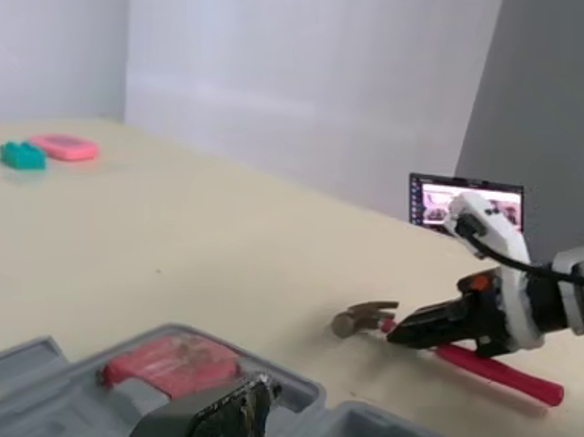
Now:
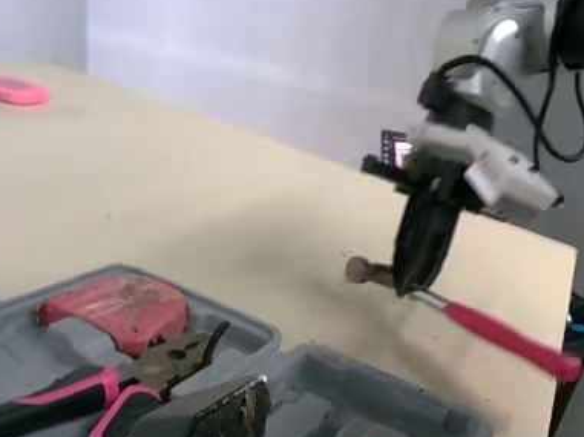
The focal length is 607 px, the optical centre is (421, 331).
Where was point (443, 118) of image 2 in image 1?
moved
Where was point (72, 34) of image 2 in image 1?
[118, 88]
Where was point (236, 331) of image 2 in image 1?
[285, 390]
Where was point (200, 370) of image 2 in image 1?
hidden
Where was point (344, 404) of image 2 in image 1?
out of view
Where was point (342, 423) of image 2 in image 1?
out of view
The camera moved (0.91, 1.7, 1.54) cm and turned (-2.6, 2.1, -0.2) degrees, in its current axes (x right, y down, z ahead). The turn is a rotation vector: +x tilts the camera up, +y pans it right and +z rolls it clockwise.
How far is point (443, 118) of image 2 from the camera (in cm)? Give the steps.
In image 1: it moved, so can't triangulate
Depth by eye ≈ 36.1 cm
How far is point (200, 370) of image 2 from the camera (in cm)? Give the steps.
In image 1: hidden, so can't triangulate
Depth by eye ≈ 28.9 cm
